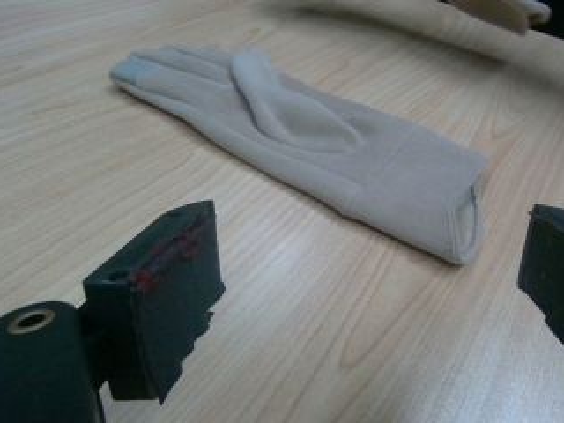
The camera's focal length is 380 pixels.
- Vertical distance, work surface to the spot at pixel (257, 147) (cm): 0.0
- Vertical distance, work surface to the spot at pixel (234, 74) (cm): 1.5
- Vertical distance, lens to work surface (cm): 13.6
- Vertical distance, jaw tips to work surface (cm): 5.1
